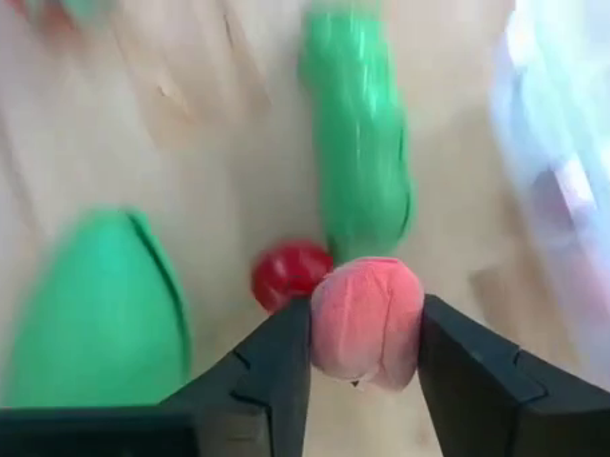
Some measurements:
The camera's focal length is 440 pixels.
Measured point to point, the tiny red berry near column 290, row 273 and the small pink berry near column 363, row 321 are 4.6cm apart.
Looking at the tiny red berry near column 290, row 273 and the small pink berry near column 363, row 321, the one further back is the tiny red berry.
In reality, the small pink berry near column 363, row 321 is 2.4cm wide.
